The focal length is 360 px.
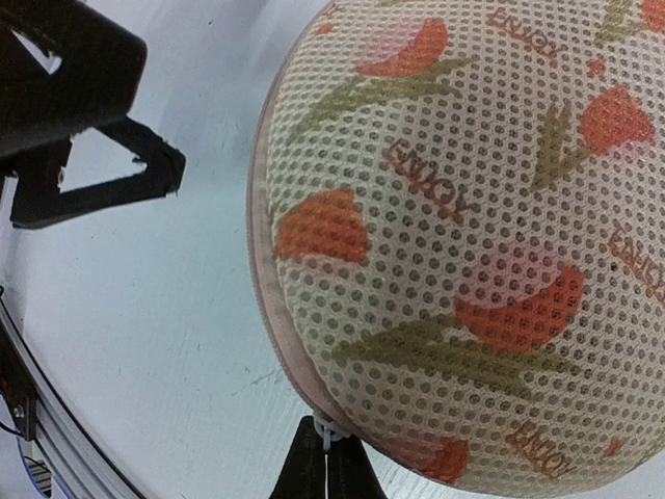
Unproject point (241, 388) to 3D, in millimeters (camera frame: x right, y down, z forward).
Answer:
(-41, 68, 164)

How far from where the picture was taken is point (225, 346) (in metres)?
0.170

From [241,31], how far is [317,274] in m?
0.196

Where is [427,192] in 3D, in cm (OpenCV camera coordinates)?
(2.1, -1.2, 7.2)

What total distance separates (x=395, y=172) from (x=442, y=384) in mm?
45

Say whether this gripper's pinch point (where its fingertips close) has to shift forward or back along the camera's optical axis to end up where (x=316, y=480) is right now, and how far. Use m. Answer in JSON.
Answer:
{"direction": "back", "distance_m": 0.029}

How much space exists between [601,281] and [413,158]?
1.93 inches

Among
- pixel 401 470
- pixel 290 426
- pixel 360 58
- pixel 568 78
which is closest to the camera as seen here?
pixel 568 78

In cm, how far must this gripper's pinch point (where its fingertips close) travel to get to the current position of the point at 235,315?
9.0

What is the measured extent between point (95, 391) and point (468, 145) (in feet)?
0.916

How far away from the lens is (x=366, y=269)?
71mm

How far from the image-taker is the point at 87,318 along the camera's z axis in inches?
8.80

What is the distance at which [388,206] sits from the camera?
0.237 ft

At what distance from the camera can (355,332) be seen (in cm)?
6.9

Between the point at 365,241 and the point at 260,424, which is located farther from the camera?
the point at 260,424

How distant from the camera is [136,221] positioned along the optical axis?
20.9 centimetres

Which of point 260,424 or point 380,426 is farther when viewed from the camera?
point 260,424

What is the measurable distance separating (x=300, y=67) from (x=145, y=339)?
0.178 m

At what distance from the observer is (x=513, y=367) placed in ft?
0.200

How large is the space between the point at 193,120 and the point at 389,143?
164mm

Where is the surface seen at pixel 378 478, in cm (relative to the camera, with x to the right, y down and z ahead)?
(2.3, 9.9, 13.3)

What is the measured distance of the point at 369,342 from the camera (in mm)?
68

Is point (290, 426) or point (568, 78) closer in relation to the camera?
point (568, 78)

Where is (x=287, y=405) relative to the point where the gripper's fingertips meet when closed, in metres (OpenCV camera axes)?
(-0.018, 0.020, 0.059)

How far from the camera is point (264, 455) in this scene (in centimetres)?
15.5

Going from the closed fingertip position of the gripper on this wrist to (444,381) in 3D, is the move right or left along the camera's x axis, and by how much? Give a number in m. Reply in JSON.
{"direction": "right", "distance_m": 0.023}

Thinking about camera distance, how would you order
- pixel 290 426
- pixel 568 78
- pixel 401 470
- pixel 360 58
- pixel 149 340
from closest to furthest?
pixel 568 78 → pixel 360 58 → pixel 401 470 → pixel 290 426 → pixel 149 340
